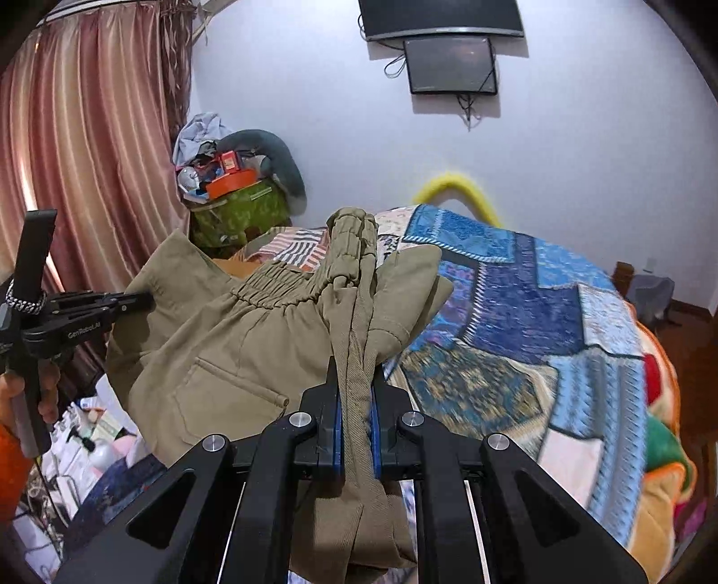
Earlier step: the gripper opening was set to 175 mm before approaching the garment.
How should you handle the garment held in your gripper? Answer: Keep a firm grip on the bunched fabric and move slowly so it doesn't slip or snag.
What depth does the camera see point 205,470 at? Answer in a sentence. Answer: Point 205,470 sits about 0.053 m away.
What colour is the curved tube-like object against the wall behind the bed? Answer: Yellow
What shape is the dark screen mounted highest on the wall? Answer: Rectangular
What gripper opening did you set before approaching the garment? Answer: 175 mm
